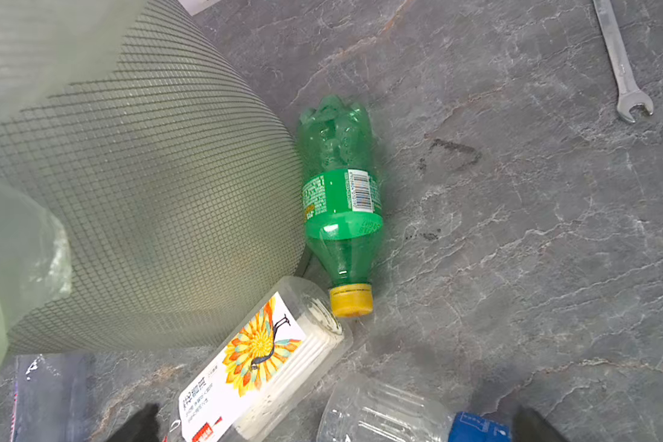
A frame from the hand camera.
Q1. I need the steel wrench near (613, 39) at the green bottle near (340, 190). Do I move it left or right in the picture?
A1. Left.

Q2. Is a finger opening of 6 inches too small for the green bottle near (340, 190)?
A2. Nope.

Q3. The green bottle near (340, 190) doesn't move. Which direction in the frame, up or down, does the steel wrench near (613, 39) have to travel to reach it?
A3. Down.

